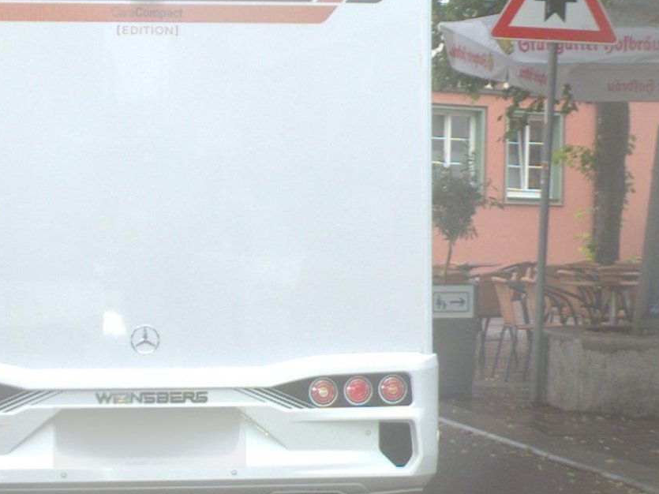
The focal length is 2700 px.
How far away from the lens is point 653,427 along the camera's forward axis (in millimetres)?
16137

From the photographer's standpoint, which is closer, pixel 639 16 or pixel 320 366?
pixel 320 366

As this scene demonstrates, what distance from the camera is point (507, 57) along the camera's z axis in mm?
20103

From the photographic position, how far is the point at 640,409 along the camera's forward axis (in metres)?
16.5

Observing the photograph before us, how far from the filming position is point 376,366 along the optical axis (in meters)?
10.2

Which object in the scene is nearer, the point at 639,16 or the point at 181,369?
the point at 181,369

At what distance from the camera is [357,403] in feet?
33.2

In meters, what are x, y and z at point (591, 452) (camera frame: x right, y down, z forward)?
(1.40, 1.09, 14.47)

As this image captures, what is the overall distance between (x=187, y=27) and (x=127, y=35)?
22 cm

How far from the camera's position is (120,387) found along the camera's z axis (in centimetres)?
1000

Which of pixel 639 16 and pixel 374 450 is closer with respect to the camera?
pixel 374 450

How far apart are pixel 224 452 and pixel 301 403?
33 centimetres

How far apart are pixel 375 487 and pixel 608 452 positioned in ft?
14.7

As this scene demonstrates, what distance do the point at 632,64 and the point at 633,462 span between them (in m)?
5.46

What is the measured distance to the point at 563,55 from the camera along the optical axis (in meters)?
18.9

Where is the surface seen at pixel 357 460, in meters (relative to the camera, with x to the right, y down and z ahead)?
(0.10, 0.80, 10.15)

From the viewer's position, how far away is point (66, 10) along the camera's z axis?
999 cm

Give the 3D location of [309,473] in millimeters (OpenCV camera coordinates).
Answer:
(-72, 839, 10066)

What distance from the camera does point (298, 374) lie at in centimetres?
1013

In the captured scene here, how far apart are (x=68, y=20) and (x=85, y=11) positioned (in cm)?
7

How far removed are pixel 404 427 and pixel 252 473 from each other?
59cm
